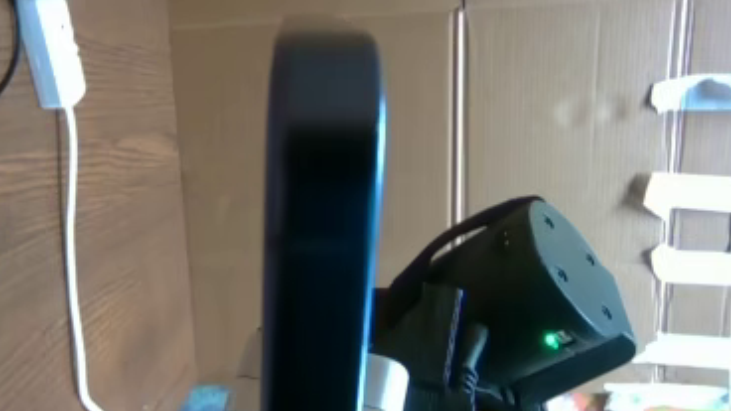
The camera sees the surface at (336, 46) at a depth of 5.5 centimeters.
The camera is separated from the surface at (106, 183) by 72.9 centimeters.
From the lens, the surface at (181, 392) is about 98.1 centimeters away.
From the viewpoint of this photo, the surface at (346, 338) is 5.6 centimeters away.
